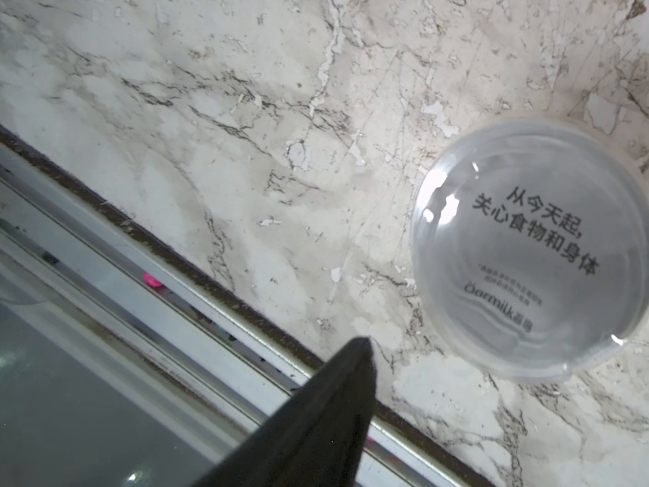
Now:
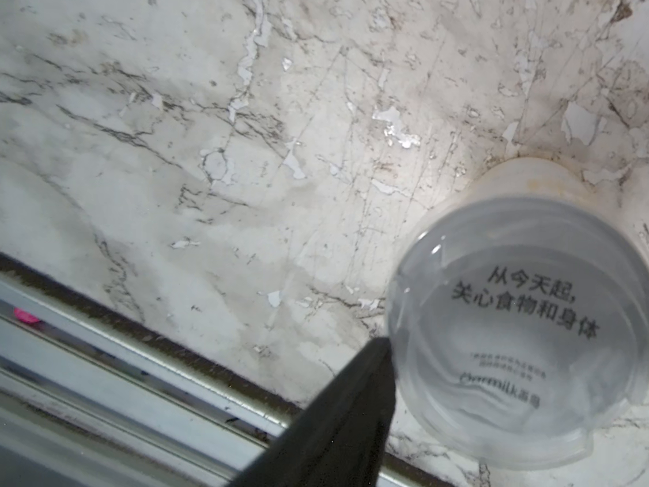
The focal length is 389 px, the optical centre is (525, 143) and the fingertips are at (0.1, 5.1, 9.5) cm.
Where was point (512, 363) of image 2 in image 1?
[514, 284]
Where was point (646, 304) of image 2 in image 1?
[647, 252]
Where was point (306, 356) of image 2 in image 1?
[359, 331]
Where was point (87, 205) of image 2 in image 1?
[202, 187]
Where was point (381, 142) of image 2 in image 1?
[427, 132]
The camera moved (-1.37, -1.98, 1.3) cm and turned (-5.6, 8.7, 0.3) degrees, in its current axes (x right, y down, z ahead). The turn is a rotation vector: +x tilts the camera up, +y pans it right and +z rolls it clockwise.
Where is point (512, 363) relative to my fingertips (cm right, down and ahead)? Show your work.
In image 1: (514, 284)
Lens distortion: small
Without the rotation = (514, 284) rotated by (5.6, -8.7, -0.3) degrees = (456, 244)
Disparity in y = 244 - 363 = -119 px
Pixels from centre = 244 - 143 = 101 px
Depth = (focal length * move down - pixels from centre * move ahead) / disparity = (389 * (-1.98) - 101 * 1.3) / (-119) = (-770.22 - 131.3) / (-119) = -901.52 / (-119) = 7.6 cm
Right of the camera: about -0.3 cm
Down from the camera: about 4.0 cm
Offset = (right, down, depth) - fingertips = (-0.3, 4.0, 7.6) - (0.1, 5.1, 9.5) = (-0.4, -1.1, -1.9) cm
Between the fingers? no
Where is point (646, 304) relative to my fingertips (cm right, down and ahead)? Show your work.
In image 1: (647, 252)
Lens distortion: small
Without the rotation = (647, 252) rotated by (5.6, -8.7, -0.3) degrees = (583, 208)
Disparity in y = 208 - 304 = -96 px
Pixels from centre = 208 - 143 = 65 px
Depth = (focal length * move down - pixels from centre * move ahead) / disparity = (389 * (-1.98) - 65 * 1.3) / (-96) = (-770.22 - 84.5) / (-96) = -854.72 / (-96) = 8.9 cm
Right of the camera: about 2.8 cm
Down from the camera: about 3.4 cm
Offset = (right, down, depth) - fingertips = (2.8, 3.4, 8.9) - (0.1, 5.1, 9.5) = (2.7, -1.7, -0.6) cm
Between the fingers? maybe
